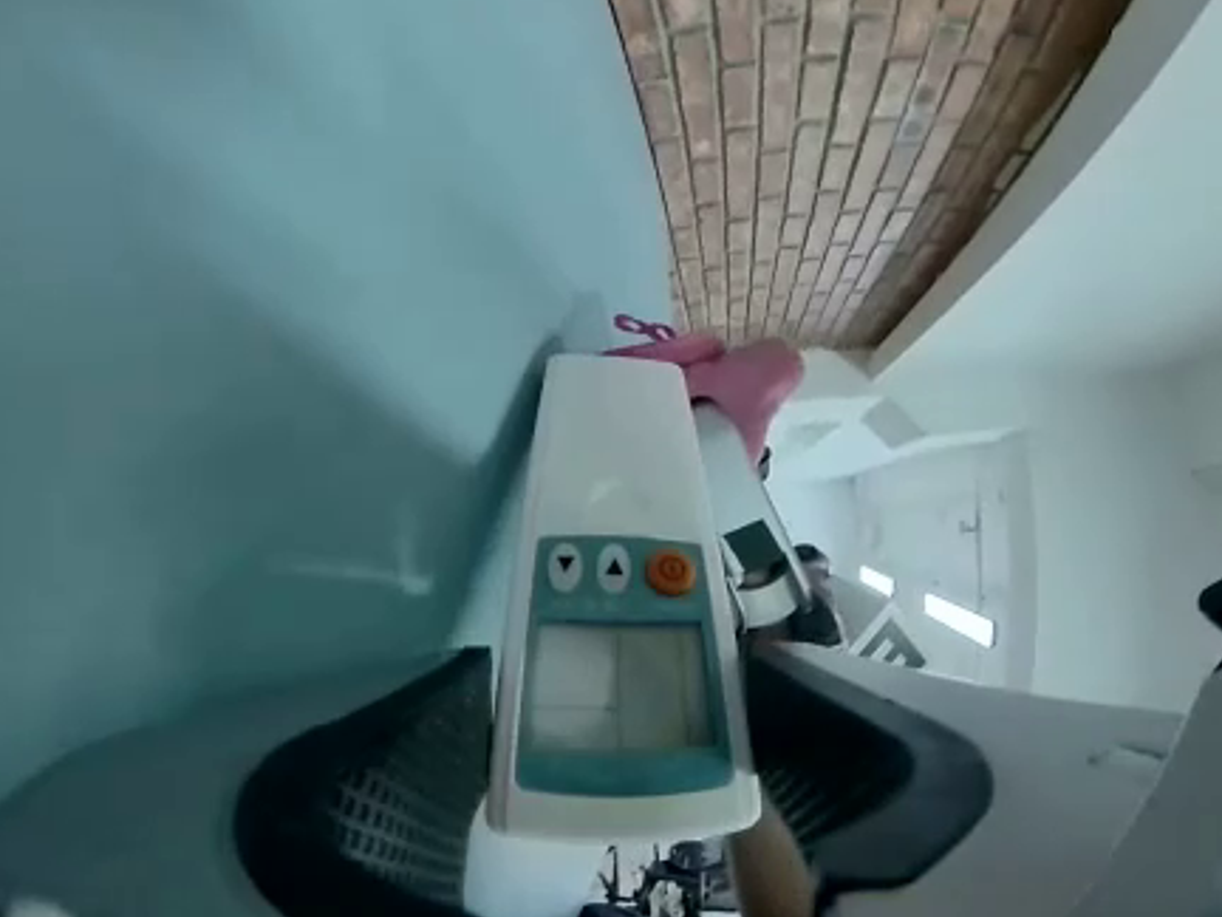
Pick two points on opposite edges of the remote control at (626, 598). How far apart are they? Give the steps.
True size ≈ 5.0 cm
Opposite edges: (510, 598), (728, 598)
Apparent size = 728 − 510 = 218 px
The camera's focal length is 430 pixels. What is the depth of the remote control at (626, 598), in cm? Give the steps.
Depth = focal length × true size ÷ apparent size = 430 × 5.0 ÷ 218 = 9.9 cm
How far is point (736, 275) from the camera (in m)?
1.00
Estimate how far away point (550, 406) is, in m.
0.12
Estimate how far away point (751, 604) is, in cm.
18.0
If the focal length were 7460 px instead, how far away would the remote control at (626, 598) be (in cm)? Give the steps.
Depth = focal length × true size ÷ apparent size = 7460 × 5.0 ÷ 218 = 171.1 cm
